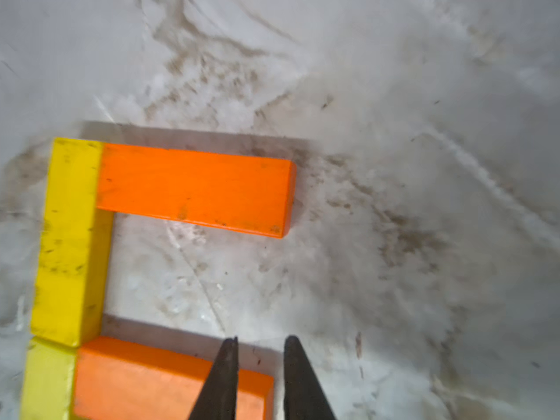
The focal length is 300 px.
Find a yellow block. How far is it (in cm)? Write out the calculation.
Pixel: (67, 313)
Edge pixels: (41, 239), (110, 247)
Span in the image = √((110 − 41)² + (247 − 239)²) = 69 px
Physical span ≈ 3.2 cm
Distance from the camera = focal length × physical span ÷ span in the image = 300 × 3.2 ÷ 69 = 13.9 cm
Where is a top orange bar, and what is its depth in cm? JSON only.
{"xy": [233, 192], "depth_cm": 11.9}
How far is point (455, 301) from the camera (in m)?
0.110
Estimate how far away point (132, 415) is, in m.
0.125
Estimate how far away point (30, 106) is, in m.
0.168
